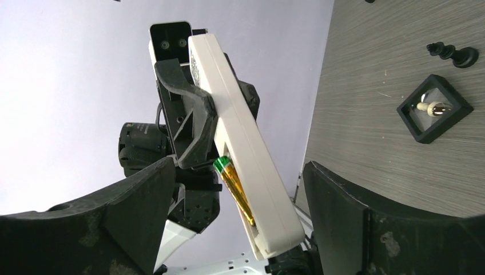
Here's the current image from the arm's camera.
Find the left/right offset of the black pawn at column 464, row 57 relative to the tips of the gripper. 277 millimeters to the right
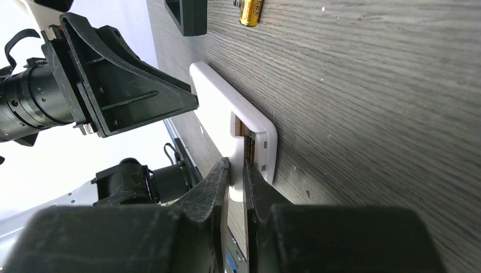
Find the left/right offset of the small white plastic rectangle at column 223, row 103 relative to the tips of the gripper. 10 millimeters to the left
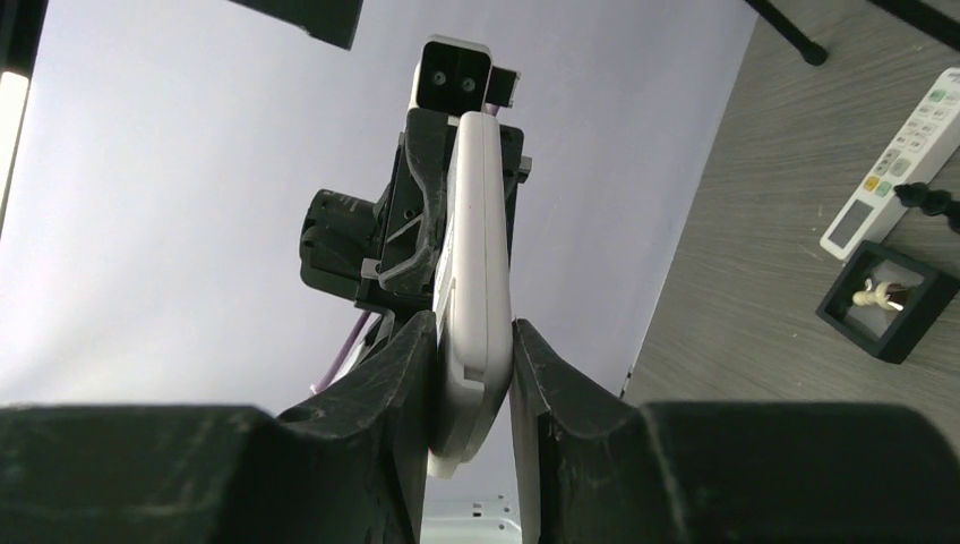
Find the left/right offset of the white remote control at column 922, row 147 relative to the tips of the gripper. 321 millimeters to the right
